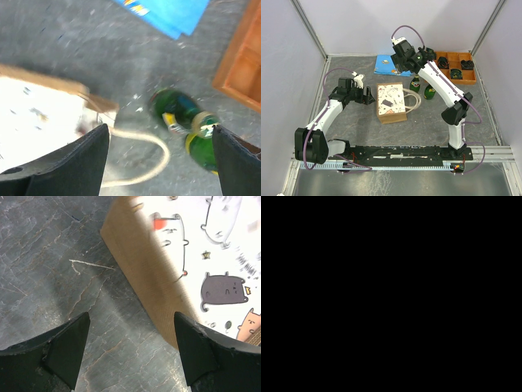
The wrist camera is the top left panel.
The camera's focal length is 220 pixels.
> Sideways move to line up with the bag at (35, 118), please.
12.6 centimeters to the left
